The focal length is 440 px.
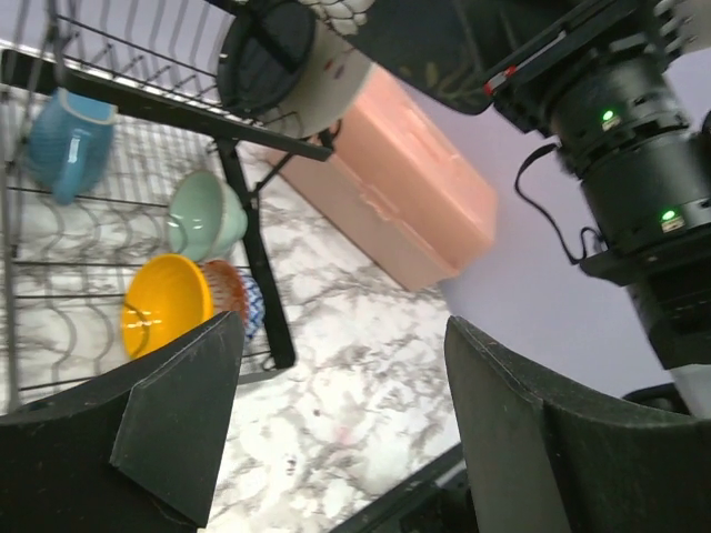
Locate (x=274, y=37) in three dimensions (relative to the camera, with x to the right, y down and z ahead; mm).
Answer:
(-89, -251, 461)

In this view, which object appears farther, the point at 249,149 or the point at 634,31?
the point at 249,149

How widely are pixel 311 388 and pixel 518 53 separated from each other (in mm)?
507

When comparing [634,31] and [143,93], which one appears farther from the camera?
[143,93]

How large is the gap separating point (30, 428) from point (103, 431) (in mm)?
16

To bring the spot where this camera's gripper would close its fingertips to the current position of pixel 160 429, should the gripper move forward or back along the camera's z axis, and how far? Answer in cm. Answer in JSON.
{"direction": "back", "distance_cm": 6.1}

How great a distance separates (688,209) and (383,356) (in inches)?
23.81

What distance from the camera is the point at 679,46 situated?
0.230 m

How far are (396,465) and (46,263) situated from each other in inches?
21.20

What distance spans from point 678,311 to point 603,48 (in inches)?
5.44

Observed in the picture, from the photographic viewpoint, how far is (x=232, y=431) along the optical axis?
519mm

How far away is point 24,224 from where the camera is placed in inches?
18.48

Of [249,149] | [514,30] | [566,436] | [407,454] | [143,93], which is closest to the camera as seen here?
[566,436]

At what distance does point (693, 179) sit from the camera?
195 millimetres

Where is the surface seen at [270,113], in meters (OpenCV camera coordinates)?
(-0.097, -0.174, 0.476)

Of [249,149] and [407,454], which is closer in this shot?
[407,454]

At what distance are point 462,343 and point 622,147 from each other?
156mm

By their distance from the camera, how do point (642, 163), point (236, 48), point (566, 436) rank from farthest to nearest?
point (236, 48) > point (642, 163) > point (566, 436)

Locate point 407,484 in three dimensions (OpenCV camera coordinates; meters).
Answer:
(0.074, 0.325, 0.660)

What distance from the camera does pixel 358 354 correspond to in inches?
28.34

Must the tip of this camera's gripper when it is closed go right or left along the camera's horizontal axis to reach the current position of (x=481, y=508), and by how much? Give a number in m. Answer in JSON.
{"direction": "right", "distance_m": 0.036}

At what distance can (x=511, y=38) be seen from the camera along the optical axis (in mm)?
259

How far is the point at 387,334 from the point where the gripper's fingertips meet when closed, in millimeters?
656

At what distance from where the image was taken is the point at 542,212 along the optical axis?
33.60 inches

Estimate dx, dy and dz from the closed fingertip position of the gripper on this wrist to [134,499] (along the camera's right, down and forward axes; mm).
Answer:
(-35, 23, -70)

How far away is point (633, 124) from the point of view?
0.206m

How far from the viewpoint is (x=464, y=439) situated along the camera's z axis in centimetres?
12.0
